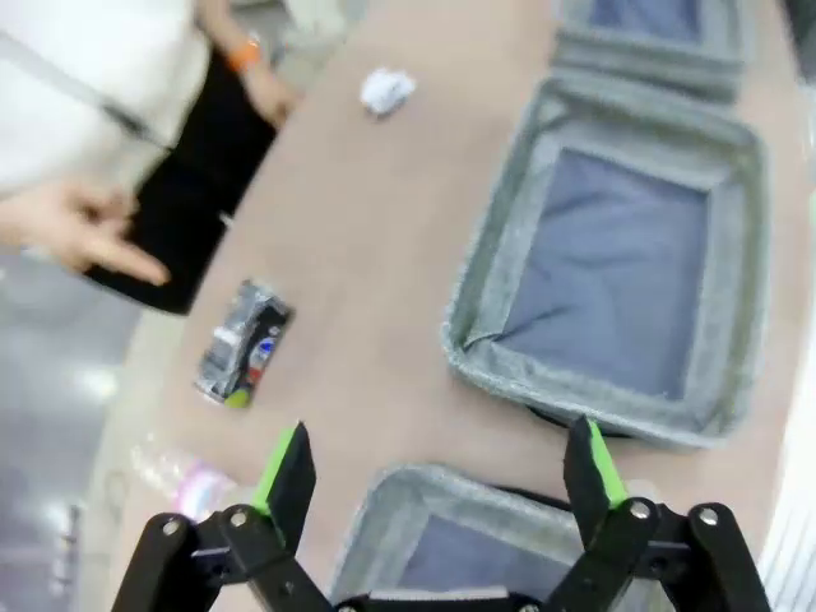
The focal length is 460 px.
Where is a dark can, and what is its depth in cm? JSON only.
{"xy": [244, 344], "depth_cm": 38.5}
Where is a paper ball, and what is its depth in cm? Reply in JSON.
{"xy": [385, 91], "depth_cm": 46.3}
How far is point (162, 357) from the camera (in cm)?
152.0
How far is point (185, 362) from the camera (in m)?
0.444
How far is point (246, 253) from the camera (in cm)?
46.6
